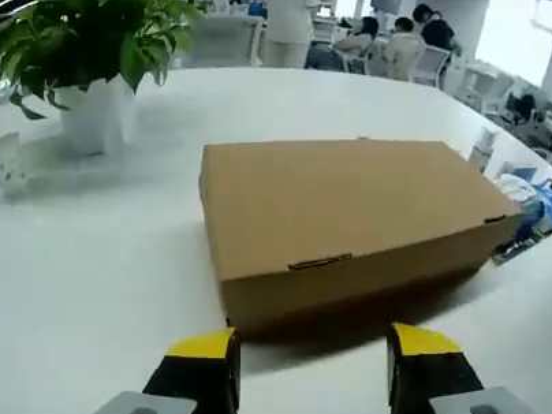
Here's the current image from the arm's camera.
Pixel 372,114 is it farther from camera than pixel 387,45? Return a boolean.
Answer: false
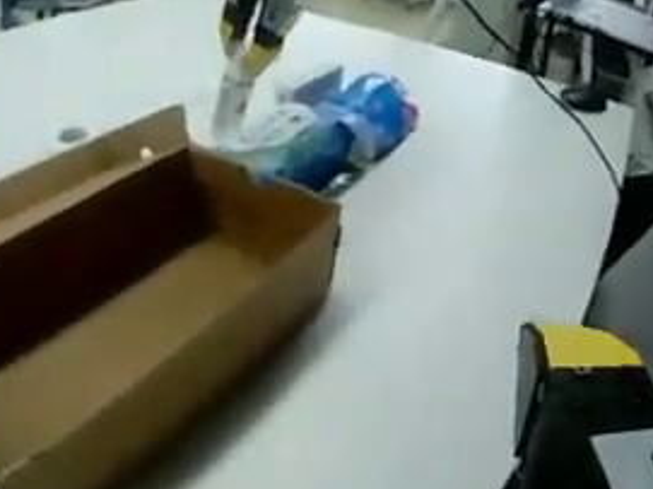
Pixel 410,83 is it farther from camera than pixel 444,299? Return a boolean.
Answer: true
